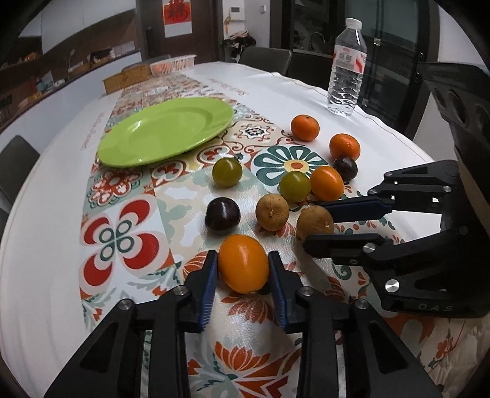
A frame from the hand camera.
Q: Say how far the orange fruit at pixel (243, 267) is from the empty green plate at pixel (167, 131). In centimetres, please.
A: 24.0 cm
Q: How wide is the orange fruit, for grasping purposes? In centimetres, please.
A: 3.0 cm
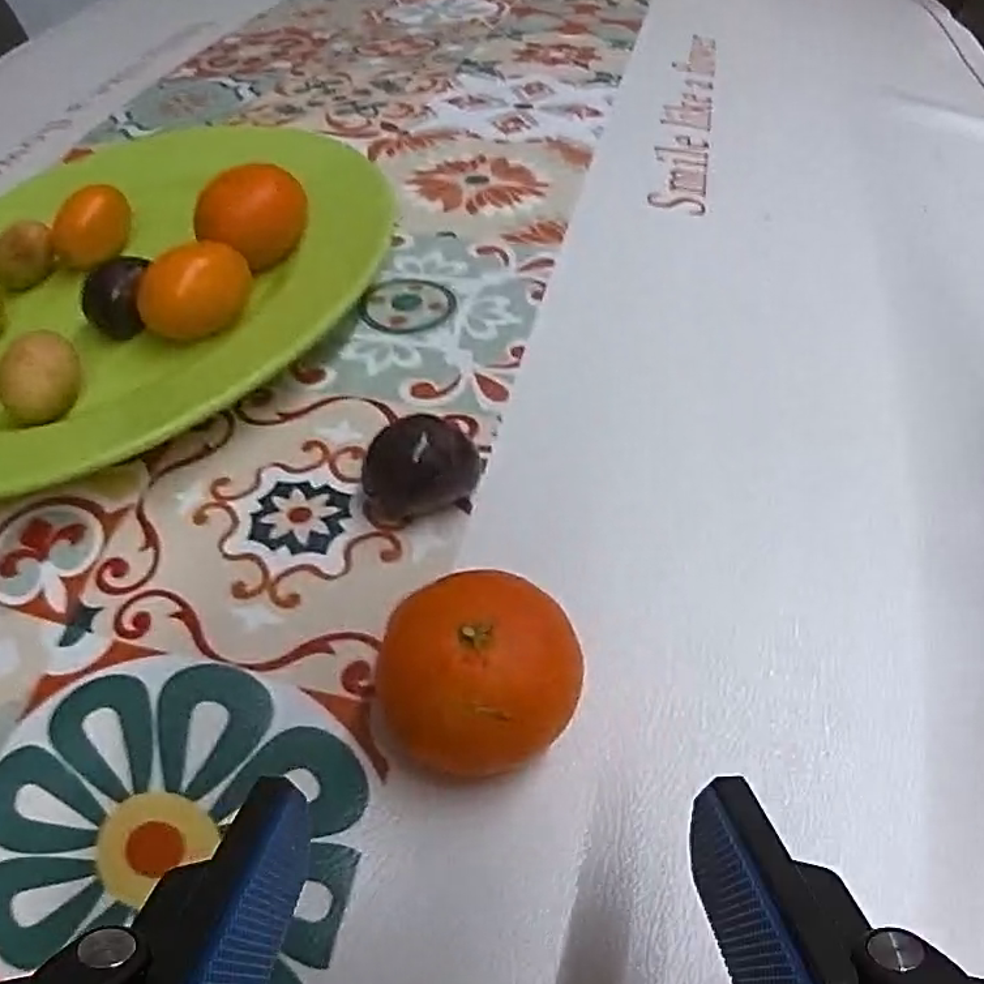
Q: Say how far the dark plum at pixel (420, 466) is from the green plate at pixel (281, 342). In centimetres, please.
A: 6.2 cm
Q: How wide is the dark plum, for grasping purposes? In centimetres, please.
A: 3.0 cm
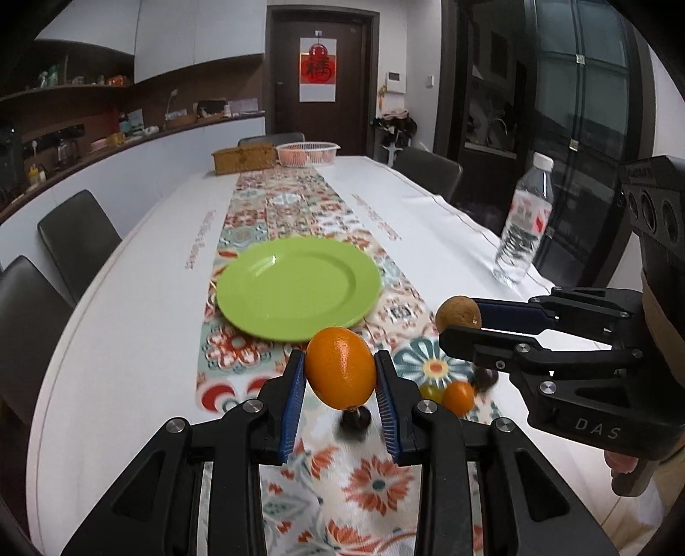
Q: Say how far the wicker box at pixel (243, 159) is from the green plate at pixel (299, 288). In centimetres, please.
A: 81.2 cm
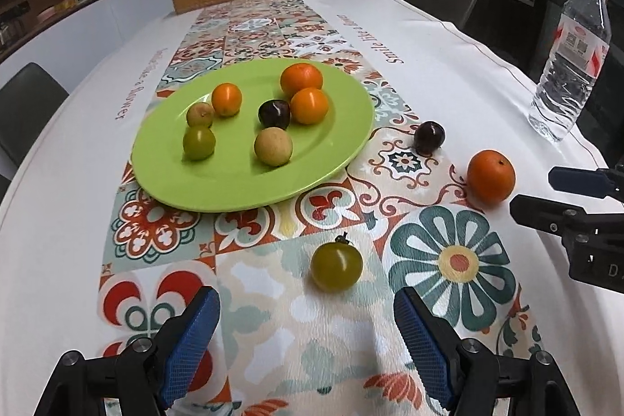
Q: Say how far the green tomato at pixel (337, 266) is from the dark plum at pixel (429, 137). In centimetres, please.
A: 13.4 cm
